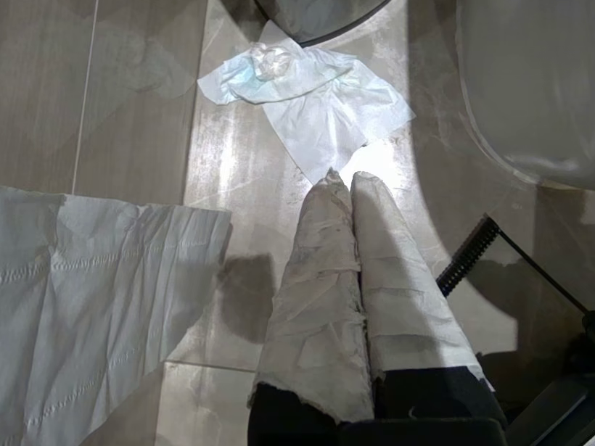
<question>what depth is the spot at x=268, y=23 at
[A] 612 millimetres [B] 1028 millimetres [C] 1725 millimetres [D] 365 millimetres</question>
<answer>A</answer>
<question>Distance of the spot at x=559, y=320 from the lens?
[A] 1337 millimetres [B] 6098 millimetres [C] 2856 millimetres [D] 626 millimetres</question>
<answer>D</answer>
<question>Compute the norm of the vector from the spot at x=268, y=23 to the spot at x=371, y=137.
[A] 203 millimetres [B] 130 millimetres</question>
<answer>A</answer>
<question>depth of the spot at x=286, y=64
[A] 616 millimetres [B] 1277 millimetres [C] 143 millimetres [D] 297 millimetres</question>
<answer>A</answer>
<question>depth of the spot at x=371, y=137
[A] 634 millimetres [B] 898 millimetres</question>
<answer>A</answer>
<question>Would the spot at x=312, y=152 be more than 300 millimetres from the camera in this shot?
[A] Yes [B] No</question>
<answer>A</answer>
<question>Report the depth value at the spot at x=508, y=141.
[A] 311 millimetres [B] 587 millimetres</question>
<answer>B</answer>
